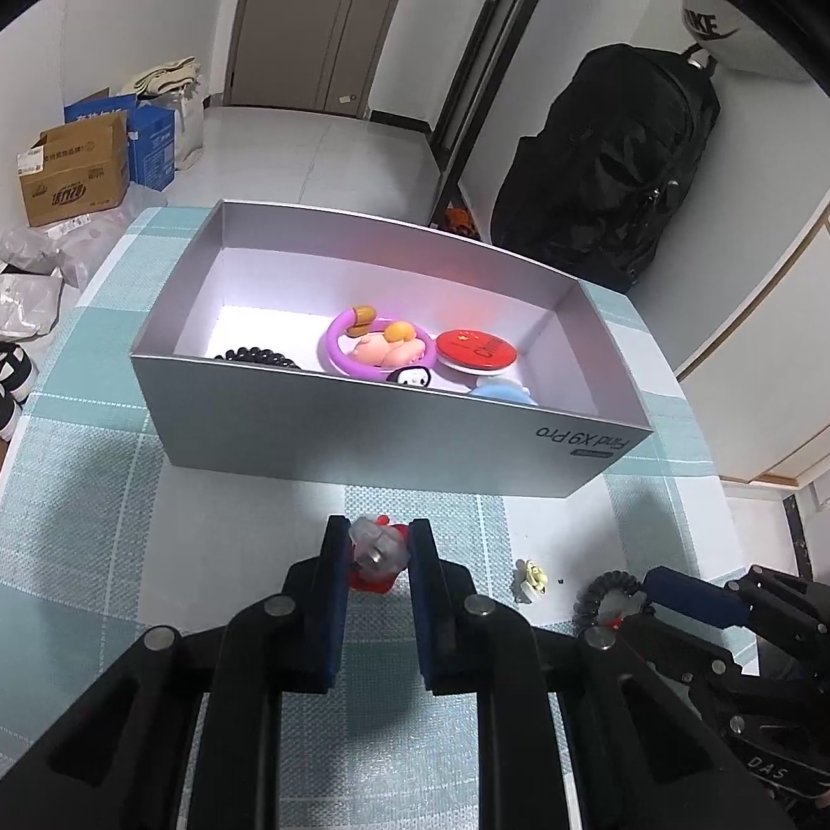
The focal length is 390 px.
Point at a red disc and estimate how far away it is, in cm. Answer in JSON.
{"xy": [467, 347], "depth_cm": 19.0}
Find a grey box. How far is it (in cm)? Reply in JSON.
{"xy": [265, 275], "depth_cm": 17.4}
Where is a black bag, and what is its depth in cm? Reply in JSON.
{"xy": [591, 191], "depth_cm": 35.2}
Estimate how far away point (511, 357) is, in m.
0.186
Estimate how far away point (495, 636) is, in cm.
6.8
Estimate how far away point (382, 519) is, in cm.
14.3
